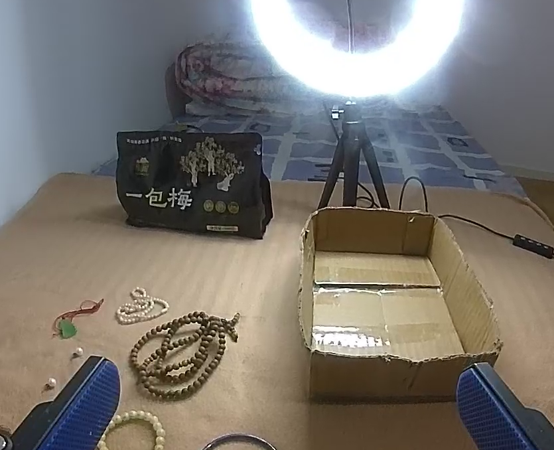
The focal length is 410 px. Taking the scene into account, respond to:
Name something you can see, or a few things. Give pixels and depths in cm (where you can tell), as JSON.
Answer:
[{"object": "cardboard box", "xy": [450, 281], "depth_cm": 43.8}, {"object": "pale bead bracelet", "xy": [133, 441]}]

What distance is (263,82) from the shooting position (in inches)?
50.09

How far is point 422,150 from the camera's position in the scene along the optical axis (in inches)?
39.92

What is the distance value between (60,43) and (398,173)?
0.795m

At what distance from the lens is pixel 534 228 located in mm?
608

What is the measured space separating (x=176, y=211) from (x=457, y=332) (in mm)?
420

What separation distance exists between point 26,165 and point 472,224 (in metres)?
0.832

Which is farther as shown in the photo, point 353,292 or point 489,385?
point 353,292

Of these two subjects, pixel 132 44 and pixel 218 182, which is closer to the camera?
pixel 218 182

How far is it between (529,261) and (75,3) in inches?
40.49

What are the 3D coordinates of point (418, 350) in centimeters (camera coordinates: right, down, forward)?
(13.9, 12.2, 36.9)

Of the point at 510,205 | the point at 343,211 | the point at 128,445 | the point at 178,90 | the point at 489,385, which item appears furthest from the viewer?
the point at 178,90

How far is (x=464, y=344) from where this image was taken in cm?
36.6

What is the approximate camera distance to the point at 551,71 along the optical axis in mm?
1503

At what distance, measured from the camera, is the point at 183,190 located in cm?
58.8

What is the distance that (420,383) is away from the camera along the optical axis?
29.9 centimetres

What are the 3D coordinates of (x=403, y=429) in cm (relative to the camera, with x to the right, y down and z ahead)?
(10.5, 16.9, 29.8)

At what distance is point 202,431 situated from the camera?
30.1cm
